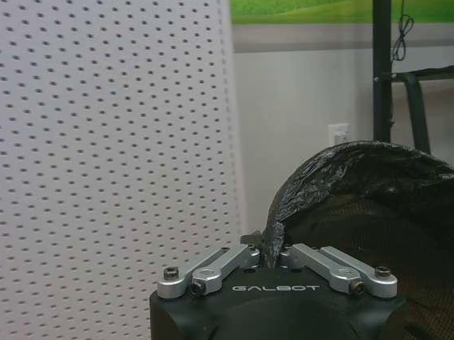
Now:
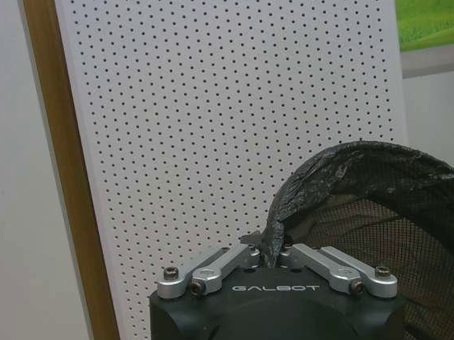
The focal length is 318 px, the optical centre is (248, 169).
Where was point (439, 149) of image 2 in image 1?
[297, 126]
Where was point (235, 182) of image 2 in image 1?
[7, 140]
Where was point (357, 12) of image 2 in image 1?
out of view
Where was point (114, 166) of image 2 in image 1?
out of view
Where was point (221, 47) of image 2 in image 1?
out of view
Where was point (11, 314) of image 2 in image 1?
out of view
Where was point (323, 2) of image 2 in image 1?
out of view
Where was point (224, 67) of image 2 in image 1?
out of view
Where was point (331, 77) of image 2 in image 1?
[142, 15]
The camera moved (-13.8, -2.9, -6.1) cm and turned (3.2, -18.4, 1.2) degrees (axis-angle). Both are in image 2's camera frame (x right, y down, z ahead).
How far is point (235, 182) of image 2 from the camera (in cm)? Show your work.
In image 1: (7, 140)
Lens distortion: small
Corrected for the turn = (7, 140) rotated by (-3.2, 18.4, -1.2) degrees = (140, 164)
Disparity in x = 140 − 235 = -95 px
Pixels from centre = 140 − 248 = -108 px
Depth = (focal length × move right − pixels from centre × move ahead) ÷ disparity = (318 × (-13.8) − (-108) × (-6.1)) ÷ (-95) = (-4388.4 − 658.8) ÷ (-95) = -5047.2 ÷ (-95) = 53.1 cm
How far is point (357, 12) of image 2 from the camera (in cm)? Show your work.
In image 1: out of view, so can't triangulate
Estimated depth ≈ 49.9 cm
